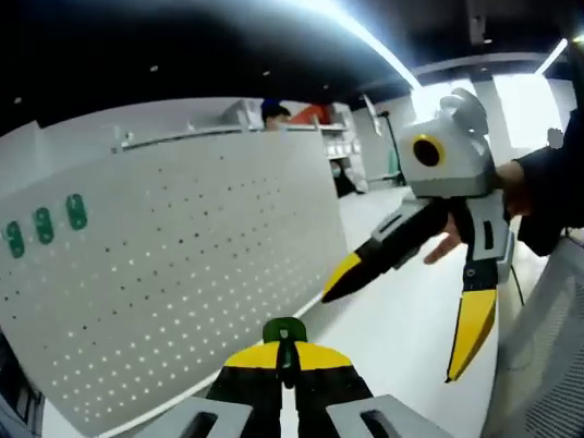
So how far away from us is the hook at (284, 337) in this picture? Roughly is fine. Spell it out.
eleven centimetres
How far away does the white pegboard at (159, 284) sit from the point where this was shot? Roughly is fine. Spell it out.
twenty-six centimetres
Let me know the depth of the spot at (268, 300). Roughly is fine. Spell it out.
forty centimetres
